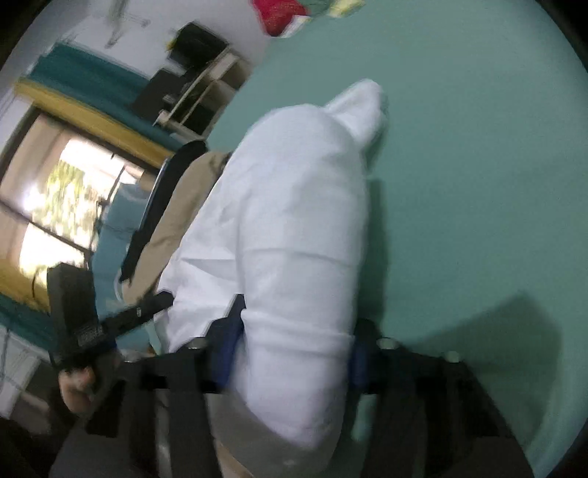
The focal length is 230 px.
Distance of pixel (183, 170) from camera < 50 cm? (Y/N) Y
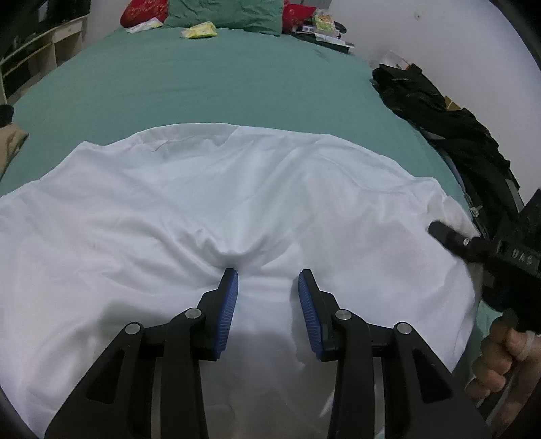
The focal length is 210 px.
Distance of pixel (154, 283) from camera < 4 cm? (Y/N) N
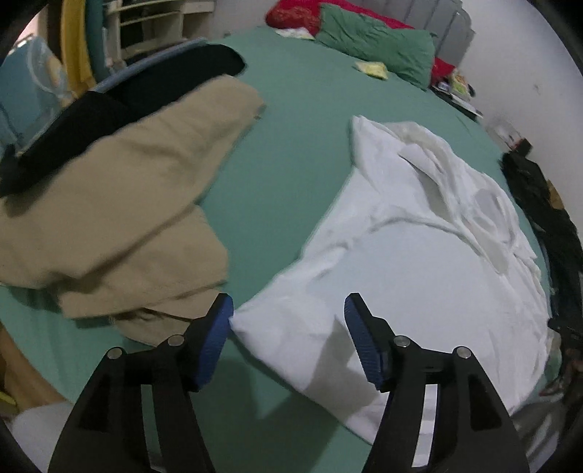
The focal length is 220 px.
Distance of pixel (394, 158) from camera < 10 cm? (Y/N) N
